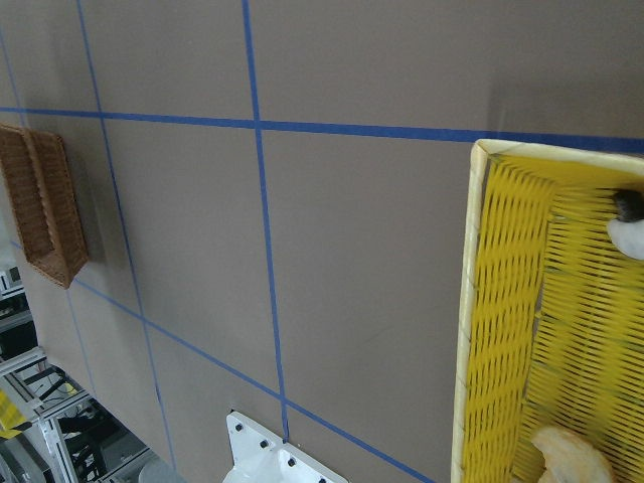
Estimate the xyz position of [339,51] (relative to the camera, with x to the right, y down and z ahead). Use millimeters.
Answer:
(16, -176, 434)

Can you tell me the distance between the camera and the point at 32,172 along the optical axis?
1.043 metres

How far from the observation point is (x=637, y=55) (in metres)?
0.291

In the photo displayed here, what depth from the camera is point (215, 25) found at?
533 mm

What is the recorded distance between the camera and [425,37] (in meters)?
0.377

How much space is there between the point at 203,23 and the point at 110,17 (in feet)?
0.735

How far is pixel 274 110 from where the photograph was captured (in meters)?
0.512

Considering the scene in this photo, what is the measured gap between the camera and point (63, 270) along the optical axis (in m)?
0.955

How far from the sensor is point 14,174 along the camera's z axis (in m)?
1.025

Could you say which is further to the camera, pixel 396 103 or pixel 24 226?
pixel 24 226

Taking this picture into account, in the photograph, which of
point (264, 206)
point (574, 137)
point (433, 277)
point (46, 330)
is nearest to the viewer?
point (574, 137)

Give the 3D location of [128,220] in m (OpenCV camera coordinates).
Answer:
(-0.347, -0.034, 0.832)

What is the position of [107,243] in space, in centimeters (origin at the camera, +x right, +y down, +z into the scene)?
(-42.7, 0.6, 92.1)

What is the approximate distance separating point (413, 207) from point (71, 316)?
1.097 metres

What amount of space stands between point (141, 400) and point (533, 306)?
0.948 metres

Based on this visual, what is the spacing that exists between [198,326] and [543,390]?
548 mm

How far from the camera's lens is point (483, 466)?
41.1 cm

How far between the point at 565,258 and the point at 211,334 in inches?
22.01

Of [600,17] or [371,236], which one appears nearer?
[600,17]

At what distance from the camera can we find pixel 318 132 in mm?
481

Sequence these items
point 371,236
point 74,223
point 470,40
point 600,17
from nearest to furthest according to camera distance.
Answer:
point 600,17 → point 470,40 → point 371,236 → point 74,223

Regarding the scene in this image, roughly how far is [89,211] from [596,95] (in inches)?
35.67
